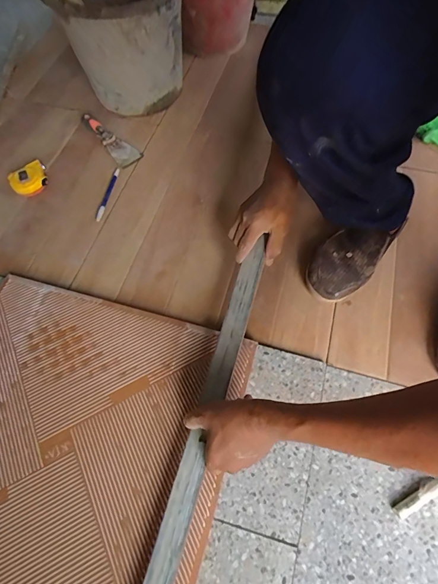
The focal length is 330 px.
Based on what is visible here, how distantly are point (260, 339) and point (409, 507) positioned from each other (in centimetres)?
31.5

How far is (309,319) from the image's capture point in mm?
605

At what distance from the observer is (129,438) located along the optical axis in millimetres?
511

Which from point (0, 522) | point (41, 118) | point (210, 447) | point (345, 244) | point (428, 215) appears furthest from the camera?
point (41, 118)

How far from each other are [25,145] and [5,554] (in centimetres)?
80.8

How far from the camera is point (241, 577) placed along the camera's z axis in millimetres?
440

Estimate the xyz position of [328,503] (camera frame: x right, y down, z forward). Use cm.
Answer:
(15.8, 30.4, 48.0)

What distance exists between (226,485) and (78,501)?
0.705 ft

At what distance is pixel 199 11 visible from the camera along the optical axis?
855 mm

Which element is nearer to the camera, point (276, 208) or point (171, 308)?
point (276, 208)

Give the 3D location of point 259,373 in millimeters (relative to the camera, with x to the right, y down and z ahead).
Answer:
(68, 135, 555)

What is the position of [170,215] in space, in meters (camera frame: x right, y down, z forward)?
(-0.102, -0.162, 0.705)

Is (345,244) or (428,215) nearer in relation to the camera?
(345,244)

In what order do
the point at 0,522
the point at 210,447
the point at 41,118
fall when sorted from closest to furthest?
the point at 210,447, the point at 0,522, the point at 41,118

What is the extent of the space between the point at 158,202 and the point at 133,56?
12.97 inches

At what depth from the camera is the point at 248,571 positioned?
1.450 feet

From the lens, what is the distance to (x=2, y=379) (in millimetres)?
550

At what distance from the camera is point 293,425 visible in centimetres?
34.0

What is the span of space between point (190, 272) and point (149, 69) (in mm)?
506

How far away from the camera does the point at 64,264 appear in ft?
2.182

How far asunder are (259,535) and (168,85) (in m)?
0.941

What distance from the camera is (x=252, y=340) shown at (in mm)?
570
